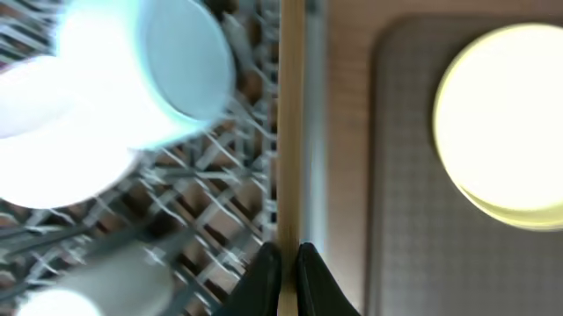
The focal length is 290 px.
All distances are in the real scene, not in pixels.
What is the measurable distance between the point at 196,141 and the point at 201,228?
83mm

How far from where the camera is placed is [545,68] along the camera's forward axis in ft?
0.899

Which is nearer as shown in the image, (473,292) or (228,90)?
(228,90)

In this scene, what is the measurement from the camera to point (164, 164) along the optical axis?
0.274 metres

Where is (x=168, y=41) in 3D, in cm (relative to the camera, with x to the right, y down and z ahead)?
(-7.0, -7.1, 17.1)

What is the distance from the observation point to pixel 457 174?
0.274m

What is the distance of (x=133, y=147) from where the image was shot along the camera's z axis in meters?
0.198

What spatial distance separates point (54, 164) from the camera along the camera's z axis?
17.7cm

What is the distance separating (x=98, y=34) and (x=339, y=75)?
0.203 meters

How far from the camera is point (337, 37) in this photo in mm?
286

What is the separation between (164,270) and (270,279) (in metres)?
0.211

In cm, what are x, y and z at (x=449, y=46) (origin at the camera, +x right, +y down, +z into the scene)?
(16.4, -11.2, 28.1)

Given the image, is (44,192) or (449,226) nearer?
(44,192)

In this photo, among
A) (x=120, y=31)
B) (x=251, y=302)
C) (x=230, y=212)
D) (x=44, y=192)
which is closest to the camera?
(x=251, y=302)

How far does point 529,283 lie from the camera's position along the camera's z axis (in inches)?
10.71

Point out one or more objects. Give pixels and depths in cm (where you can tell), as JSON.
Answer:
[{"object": "wooden chopsticks", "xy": [290, 132]}, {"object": "light-blue bowl", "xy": [176, 61], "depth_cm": 17.6}, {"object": "pale-yellow plate", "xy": [501, 123], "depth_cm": 27.3}]

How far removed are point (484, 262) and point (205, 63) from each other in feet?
1.009

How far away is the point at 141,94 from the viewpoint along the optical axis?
0.534ft
